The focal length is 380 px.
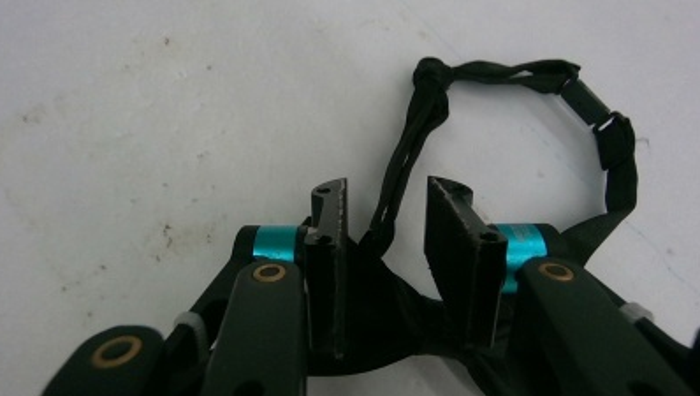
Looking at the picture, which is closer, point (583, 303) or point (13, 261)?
point (583, 303)

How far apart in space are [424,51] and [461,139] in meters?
0.040

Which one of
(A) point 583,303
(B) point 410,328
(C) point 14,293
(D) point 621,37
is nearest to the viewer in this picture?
(A) point 583,303

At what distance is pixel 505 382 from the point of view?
0.092 m

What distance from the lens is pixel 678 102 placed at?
15.2 centimetres

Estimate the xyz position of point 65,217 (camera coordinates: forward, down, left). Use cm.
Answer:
(12.4, 0.6, 9.3)

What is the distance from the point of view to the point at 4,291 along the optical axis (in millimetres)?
116

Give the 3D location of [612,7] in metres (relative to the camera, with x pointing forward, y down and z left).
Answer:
(0.165, -0.083, -0.114)

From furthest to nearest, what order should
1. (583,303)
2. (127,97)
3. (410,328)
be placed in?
(127,97), (410,328), (583,303)

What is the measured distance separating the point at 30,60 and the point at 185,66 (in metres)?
0.057

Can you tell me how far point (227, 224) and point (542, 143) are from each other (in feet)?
0.384

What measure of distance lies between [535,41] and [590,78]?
26 millimetres

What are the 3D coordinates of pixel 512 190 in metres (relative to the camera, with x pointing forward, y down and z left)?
(0.136, -0.003, -0.058)

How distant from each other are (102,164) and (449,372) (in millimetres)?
132

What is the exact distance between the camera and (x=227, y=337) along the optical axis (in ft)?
0.181

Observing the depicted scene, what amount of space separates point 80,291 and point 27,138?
0.194ft

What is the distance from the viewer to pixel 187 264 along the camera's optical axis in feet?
0.398

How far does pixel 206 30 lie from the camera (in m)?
0.149

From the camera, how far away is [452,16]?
0.159 m

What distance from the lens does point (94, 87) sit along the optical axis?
13.9cm

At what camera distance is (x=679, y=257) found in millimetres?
132

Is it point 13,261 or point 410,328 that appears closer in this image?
point 410,328

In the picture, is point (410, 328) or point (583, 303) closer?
point (583, 303)
